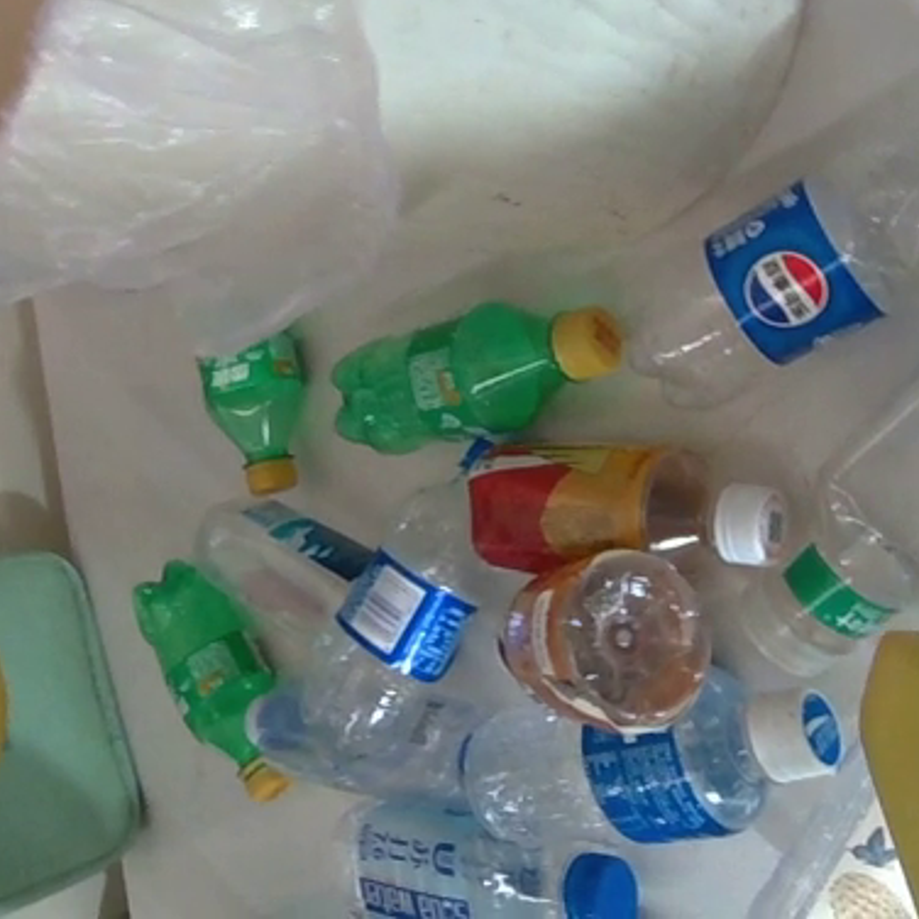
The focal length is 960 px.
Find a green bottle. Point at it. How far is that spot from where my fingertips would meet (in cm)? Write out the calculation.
Where the fingertips would meet: at (434, 675), depth ≈ 9.4 cm
Green bottle: at (216, 668), depth ≈ 59.7 cm
Ahead = object depth − fingertip depth = 59.7 − 9.4 = 50.3 cm
Right of the fingertips ≈ -12.9 cm
Down from the fingertips ≈ 17.6 cm
Straight-line distance = √(ahead² + right² + down²) = √(50.3² + (-12.9)² + 17.6²) = 54.8 cm
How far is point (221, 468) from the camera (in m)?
0.678
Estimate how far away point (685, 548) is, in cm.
36.7
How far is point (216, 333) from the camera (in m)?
0.274
